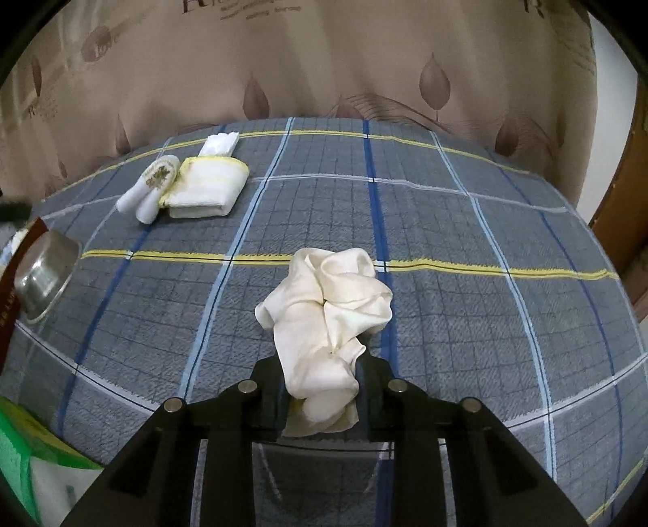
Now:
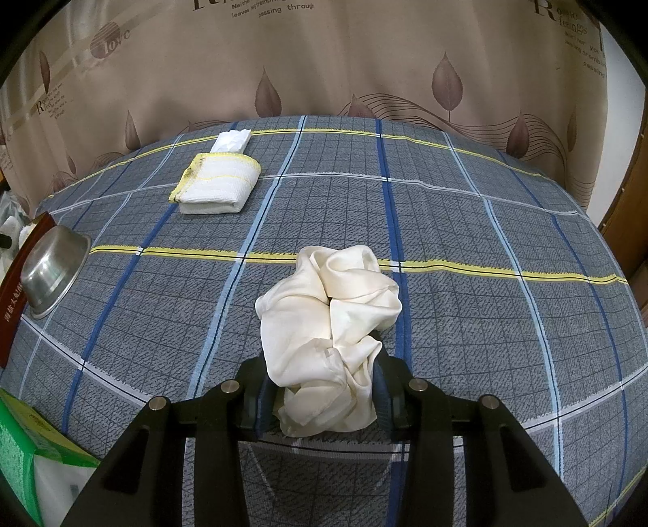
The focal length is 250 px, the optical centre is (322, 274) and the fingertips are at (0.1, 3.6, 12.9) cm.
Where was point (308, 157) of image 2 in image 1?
[295, 158]
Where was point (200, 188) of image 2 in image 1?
[189, 192]
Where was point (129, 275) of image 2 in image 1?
[120, 279]
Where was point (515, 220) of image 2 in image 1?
[503, 217]
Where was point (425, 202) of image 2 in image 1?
[411, 202]
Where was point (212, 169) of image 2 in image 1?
[201, 173]
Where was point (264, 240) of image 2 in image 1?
[250, 242]
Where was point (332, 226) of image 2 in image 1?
[317, 227]
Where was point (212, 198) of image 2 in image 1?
[201, 202]
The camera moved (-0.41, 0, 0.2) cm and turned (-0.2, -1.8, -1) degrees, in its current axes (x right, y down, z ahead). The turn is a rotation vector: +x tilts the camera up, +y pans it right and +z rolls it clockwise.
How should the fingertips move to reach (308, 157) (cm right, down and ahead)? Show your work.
In image 1: (295, 158)
Lens distortion: small
Without the rotation = (295, 158) rotated by (0.2, 1.8, 1) degrees = (305, 157)
Shift in x = 305 - 308 = -3 px, too small to triangulate
Depth ~ 25.7 cm
Right of the camera ~ -1.6 cm
Down from the camera ~ -13.1 cm
From the fingertips = (right, down, depth) - fingertips = (-1.6, -13.1, 25.7) - (0.1, 3.6, 12.9) = (-1.7, -16.7, 12.8) cm
Is that point where the fingertips would close? no
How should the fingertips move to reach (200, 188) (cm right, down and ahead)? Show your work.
In image 1: (189, 192)
Lens distortion: too large to triangulate
Depth ~ 18.7 cm
Right of the camera ~ -10.5 cm
Down from the camera ~ -7.4 cm
From the fingertips = (right, down, depth) - fingertips = (-10.5, -7.4, 18.7) - (0.1, 3.6, 12.9) = (-10.6, -11.0, 5.8) cm
Is that point where the fingertips would close? no
